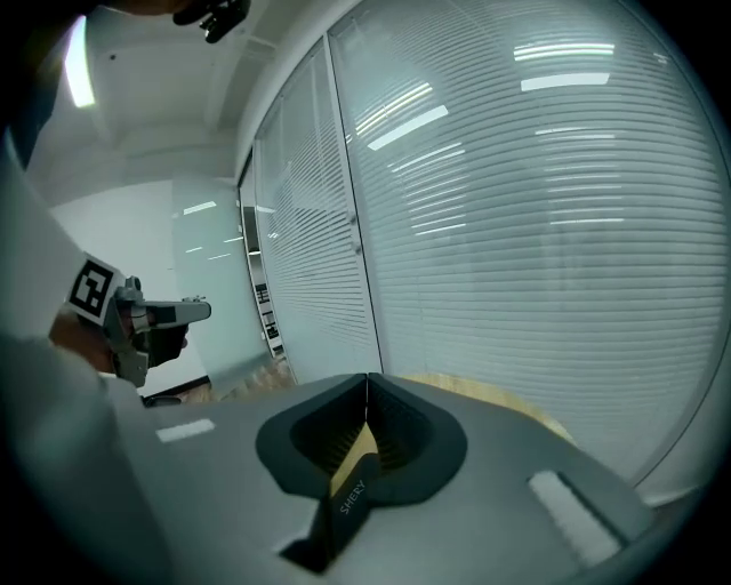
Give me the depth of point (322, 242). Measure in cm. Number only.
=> 64.7
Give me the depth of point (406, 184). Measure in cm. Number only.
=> 37.3
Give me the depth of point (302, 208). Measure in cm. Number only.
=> 69.3
